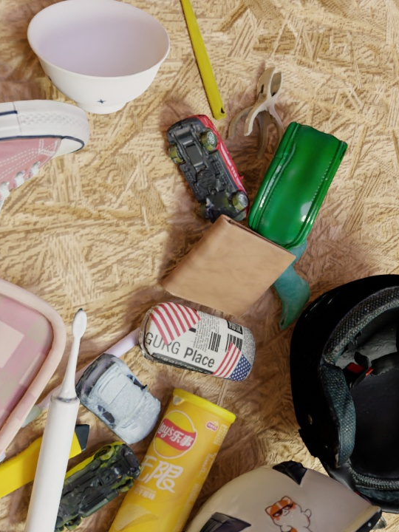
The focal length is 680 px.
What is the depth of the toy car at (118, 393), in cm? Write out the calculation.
Edges: (86, 368), (154, 427)
Actual size ≈ 8.8 cm
Size in pixels = sqrt((154 - 86)^2 + (427 - 368)^2) = 90 px
Distance from the camera = focal length * actual size / size in pixels = 680 * 8.8 / 90 = 66.5 cm
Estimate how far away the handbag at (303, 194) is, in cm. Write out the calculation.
Edges: (319, 130), (270, 240)
Actual size ≈ 13.2 cm
Size in pixels = sqrt((319 - 270)^2 + (240 - 130)^2) = 120 px
Distance from the camera = focal length * actual size / size in pixels = 680 * 13.2 / 120 = 74.8 cm
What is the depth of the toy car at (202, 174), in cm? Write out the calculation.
Edges: (182, 119), (239, 222)
Actual size ≈ 12.1 cm
Size in pixels = sqrt((239 - 182)^2 + (222 - 119)^2) = 118 px
Distance from the camera = focal length * actual size / size in pixels = 680 * 12.1 / 118 = 69.7 cm
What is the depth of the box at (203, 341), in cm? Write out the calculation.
Edges: (140, 326), (254, 356)
Actual size ≈ 12.6 cm
Size in pixels = sqrt((254 - 140)^2 + (356 - 326)^2) = 118 px
Distance from the camera = focal length * actual size / size in pixels = 680 * 12.6 / 118 = 72.6 cm
